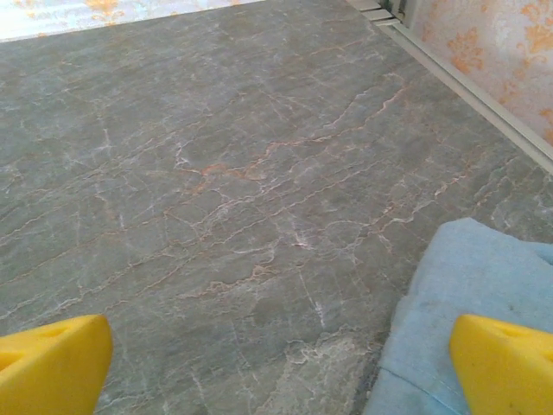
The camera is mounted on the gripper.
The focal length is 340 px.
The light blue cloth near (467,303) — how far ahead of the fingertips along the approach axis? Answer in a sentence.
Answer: Ignoring sideways offset, the light blue cloth near (467,303) is ahead of the fingertips along the approach axis by 1.8 cm.
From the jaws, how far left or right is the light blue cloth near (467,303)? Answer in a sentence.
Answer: The lateral offset of the light blue cloth near (467,303) from the gripper fingertips is 6.2 cm right.
